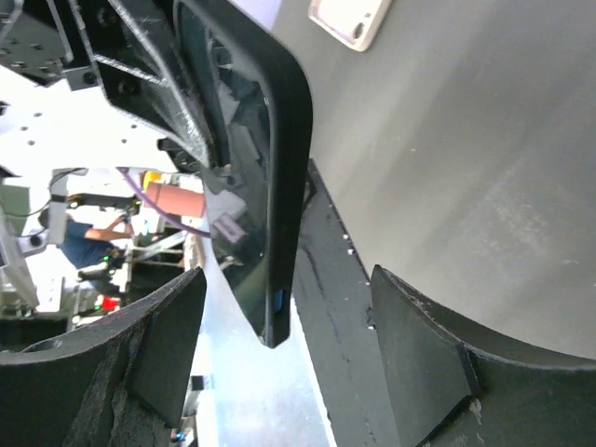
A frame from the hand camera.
Is point 521,152 more remote from the camera than point 98,52?
yes
Compute the depth of point 490,66 in camera coordinates. (in centimetres)
23.1 centimetres
Please report the distance between the lens and point 486,182. (in centimetres)
22.5 centimetres
How far does the camera sit from point 196,330? (in centimetres)
13.3 centimetres
Range to point 450,379? (in centimetres)
7.6 centimetres
Report the depth value at point 334,411. (in centimetres)
32.7 centimetres
